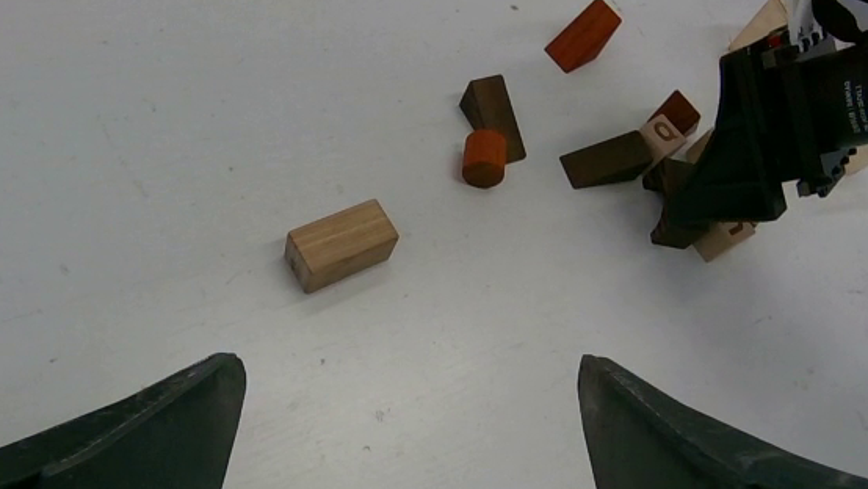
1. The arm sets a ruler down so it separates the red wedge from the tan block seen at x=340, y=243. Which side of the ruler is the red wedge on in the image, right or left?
right
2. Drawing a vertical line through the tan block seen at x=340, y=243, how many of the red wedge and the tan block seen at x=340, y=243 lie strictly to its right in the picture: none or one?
one
